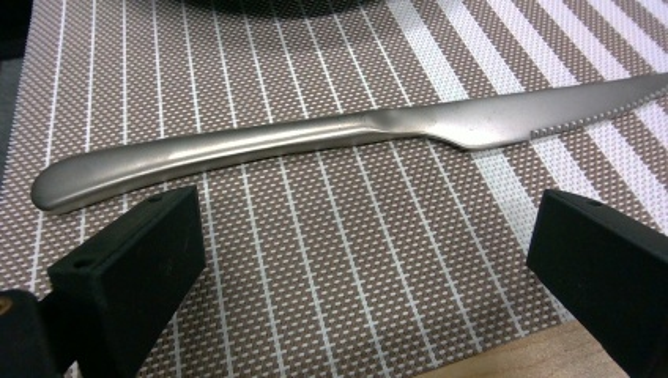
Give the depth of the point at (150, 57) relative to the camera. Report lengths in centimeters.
roughly 13.7 centimeters
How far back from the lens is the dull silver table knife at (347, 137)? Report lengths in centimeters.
roughly 11.6 centimeters
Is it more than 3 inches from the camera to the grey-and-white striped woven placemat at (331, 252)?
yes
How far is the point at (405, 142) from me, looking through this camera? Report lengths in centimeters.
roughly 12.0 centimeters
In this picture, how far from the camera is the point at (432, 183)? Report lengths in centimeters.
roughly 11.3 centimeters
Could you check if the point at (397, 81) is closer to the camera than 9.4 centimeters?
no
